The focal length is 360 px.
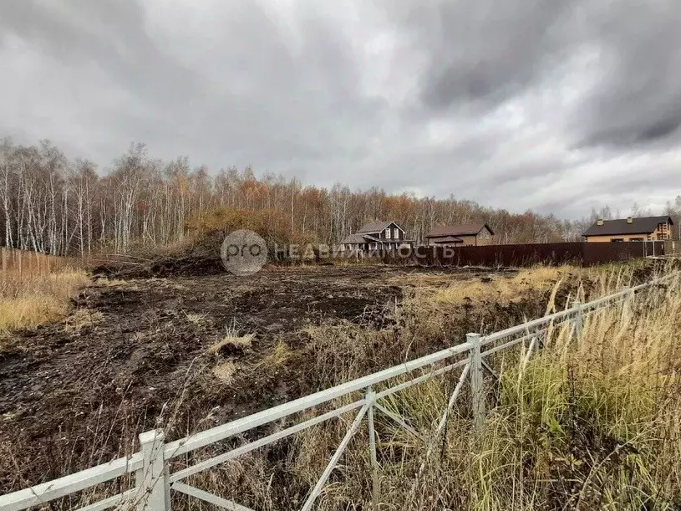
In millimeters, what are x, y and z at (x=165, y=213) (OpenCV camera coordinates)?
(-18565, -4420, 37682)

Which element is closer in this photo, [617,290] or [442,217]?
[617,290]

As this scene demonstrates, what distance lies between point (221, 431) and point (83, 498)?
0.99 metres

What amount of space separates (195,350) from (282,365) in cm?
171

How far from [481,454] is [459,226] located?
49.8m

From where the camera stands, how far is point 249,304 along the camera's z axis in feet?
30.3

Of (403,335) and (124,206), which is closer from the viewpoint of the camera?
(403,335)

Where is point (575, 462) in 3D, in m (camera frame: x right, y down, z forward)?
(0.97, 0.86, 1.50)

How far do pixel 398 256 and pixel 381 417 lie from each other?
24.2m

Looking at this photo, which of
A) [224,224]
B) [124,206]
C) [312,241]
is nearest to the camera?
[224,224]

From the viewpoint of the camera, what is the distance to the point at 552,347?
112 inches

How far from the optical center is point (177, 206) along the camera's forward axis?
125 ft

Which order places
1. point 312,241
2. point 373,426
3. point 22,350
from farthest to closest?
point 312,241
point 22,350
point 373,426

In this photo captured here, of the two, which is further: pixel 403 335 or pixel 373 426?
pixel 403 335

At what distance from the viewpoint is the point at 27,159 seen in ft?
95.3

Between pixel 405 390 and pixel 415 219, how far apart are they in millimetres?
56805

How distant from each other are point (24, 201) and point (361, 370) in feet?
118

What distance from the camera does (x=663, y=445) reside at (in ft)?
5.81

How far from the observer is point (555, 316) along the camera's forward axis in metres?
2.60

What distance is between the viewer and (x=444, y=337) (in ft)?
12.6

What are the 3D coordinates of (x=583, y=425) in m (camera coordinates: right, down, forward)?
(1.44, 1.00, 2.13)

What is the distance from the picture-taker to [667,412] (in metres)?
1.85

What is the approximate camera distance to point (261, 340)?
5652mm
